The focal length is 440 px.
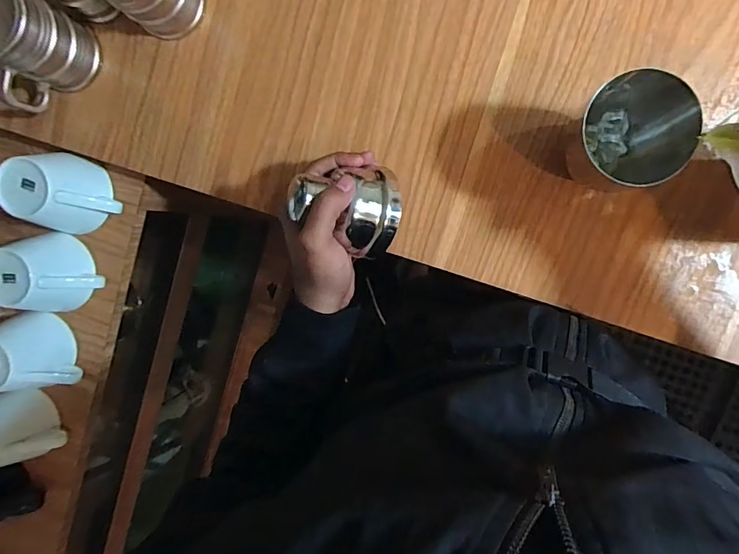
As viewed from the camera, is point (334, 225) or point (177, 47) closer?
point (334, 225)

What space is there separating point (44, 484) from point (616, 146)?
726 millimetres

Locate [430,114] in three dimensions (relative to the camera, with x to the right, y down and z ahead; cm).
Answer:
(6.1, -15.9, 43.2)

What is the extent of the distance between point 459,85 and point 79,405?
0.561m

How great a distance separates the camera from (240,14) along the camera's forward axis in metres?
0.455

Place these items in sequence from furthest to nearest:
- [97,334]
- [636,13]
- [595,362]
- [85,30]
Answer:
[97,334]
[85,30]
[636,13]
[595,362]

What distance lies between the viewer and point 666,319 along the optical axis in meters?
0.411

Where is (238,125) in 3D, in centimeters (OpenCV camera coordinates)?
(-13.0, -15.4, 46.1)

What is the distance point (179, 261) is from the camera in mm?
677

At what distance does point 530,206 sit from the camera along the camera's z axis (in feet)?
1.390

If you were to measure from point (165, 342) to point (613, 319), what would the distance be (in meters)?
0.619

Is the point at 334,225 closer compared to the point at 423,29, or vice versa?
the point at 334,225

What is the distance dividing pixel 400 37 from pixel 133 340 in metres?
0.566

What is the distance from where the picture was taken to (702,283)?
405 millimetres

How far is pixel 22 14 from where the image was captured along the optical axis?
0.399 metres

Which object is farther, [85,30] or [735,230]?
[85,30]

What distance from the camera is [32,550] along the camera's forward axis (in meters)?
0.728

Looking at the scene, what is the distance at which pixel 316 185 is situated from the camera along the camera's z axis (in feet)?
1.156

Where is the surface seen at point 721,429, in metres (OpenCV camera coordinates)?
(1.132, 0.491, 1.344)

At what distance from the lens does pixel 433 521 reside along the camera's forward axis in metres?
0.170

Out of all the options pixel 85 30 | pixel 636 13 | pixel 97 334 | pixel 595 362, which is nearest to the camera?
pixel 595 362

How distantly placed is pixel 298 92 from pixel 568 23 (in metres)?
0.266

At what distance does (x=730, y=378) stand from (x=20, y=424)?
1742mm
